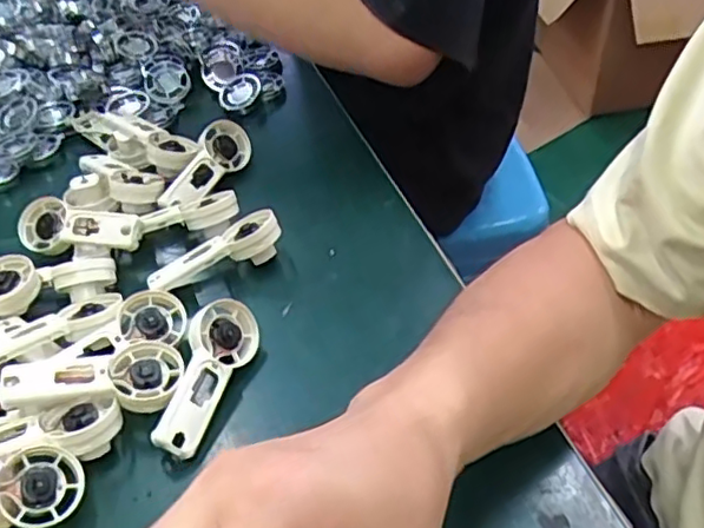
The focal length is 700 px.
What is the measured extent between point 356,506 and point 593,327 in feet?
0.651

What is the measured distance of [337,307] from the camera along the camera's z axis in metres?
0.448

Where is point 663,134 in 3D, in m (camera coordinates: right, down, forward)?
(0.152, -0.063, 0.348)

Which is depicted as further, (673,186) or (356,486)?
(673,186)

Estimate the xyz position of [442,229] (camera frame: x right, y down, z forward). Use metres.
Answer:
(0.109, -0.042, 0.846)

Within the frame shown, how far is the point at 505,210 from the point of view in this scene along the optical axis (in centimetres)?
91.4

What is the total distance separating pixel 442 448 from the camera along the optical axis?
0.812 ft

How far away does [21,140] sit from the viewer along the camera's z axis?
1.871 feet

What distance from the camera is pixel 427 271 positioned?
1.514ft

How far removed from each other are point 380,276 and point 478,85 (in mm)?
331

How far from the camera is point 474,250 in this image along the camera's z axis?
2.959 ft

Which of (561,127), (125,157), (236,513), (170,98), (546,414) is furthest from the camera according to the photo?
(561,127)

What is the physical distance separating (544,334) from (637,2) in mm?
1352

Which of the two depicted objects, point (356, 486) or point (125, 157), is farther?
point (125, 157)

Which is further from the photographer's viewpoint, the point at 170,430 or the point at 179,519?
the point at 170,430

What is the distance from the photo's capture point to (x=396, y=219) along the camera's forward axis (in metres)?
0.505

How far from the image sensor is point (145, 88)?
61.5 cm

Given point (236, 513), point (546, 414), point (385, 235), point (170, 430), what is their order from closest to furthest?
point (236, 513), point (546, 414), point (170, 430), point (385, 235)

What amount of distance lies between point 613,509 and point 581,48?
1445 millimetres

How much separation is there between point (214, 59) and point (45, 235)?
24.3 centimetres

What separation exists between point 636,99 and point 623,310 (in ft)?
5.115

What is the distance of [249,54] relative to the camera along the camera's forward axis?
663mm

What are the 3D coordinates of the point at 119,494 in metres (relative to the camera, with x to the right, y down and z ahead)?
(-0.123, 0.122, 0.368)
